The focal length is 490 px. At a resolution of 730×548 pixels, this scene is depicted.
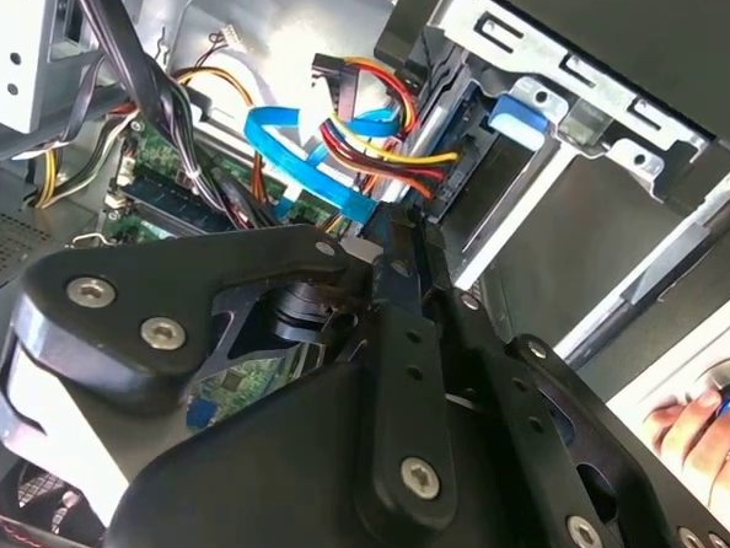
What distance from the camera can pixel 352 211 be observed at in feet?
0.561

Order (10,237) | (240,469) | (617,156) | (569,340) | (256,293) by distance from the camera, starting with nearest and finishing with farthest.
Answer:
1. (240,469)
2. (256,293)
3. (617,156)
4. (569,340)
5. (10,237)

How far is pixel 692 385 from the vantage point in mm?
384

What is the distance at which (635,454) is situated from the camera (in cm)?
9.4

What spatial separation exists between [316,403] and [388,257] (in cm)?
5.6

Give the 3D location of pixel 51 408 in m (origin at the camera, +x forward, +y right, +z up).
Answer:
(0.070, -0.045, -0.019)

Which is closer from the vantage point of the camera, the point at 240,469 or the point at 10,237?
the point at 240,469

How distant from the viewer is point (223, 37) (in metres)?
0.282

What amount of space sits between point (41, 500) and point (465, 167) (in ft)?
1.166

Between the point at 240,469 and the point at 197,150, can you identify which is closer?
the point at 240,469

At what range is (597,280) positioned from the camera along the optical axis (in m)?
0.199

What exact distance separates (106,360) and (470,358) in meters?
0.070

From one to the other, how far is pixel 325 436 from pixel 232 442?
1.4cm

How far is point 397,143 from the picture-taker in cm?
22.0

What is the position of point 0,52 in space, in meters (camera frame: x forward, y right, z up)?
(0.145, -0.110, 0.067)

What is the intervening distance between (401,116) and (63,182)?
245 mm

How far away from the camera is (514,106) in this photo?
0.461 ft

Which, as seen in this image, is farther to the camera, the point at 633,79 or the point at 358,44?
the point at 358,44

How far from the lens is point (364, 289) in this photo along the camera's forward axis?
4.53 inches

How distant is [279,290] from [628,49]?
0.101m

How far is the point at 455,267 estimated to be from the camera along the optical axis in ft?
0.581

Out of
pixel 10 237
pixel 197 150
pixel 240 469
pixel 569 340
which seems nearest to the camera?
pixel 240 469

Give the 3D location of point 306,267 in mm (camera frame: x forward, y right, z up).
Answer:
(104, -12, 1)
